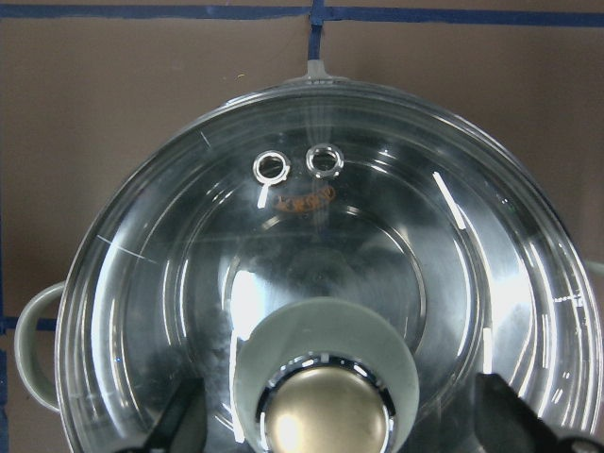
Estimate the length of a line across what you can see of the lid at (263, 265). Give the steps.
Physical size ≈ 22.4 cm
Edges: (73, 266), (581, 264)
Size in the image = sqrt((581 - 73)^2 + (266 - 264)^2) = 508 px
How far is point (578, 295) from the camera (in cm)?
19.7
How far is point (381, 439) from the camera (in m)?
0.132
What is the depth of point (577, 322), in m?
0.199
